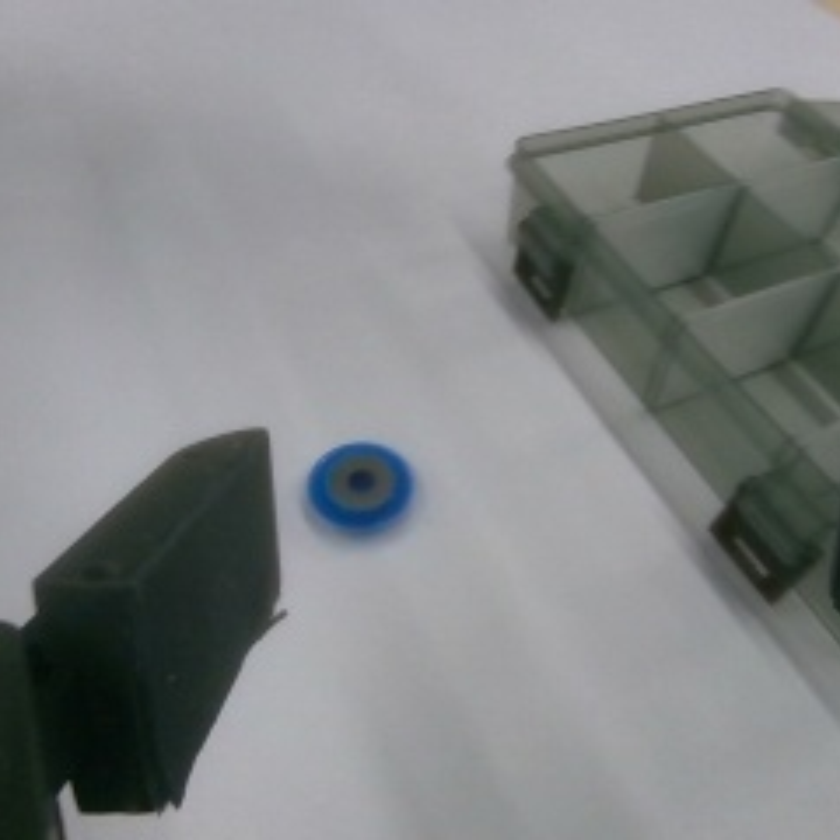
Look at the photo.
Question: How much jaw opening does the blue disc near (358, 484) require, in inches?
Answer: Around 1.1 inches

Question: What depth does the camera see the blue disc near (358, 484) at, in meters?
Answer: Around 0.211 meters

